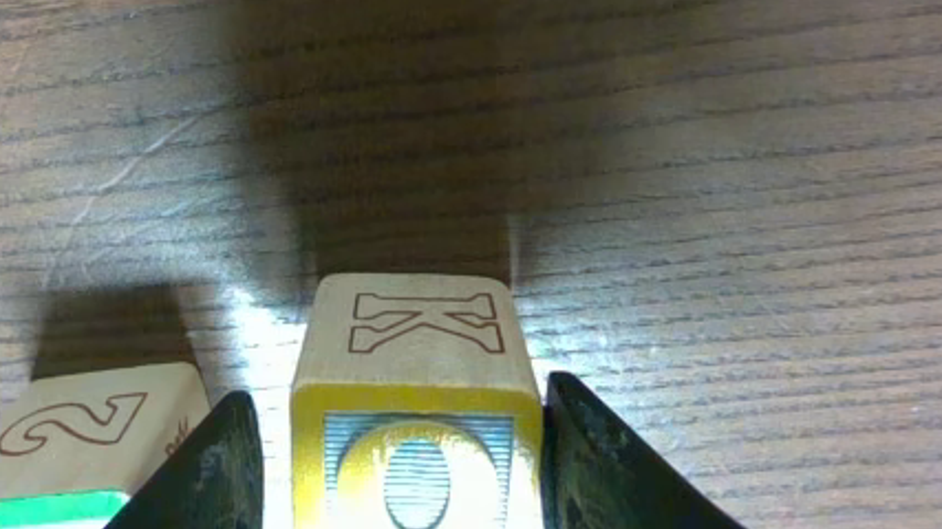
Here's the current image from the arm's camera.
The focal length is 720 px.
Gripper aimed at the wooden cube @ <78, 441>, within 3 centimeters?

no

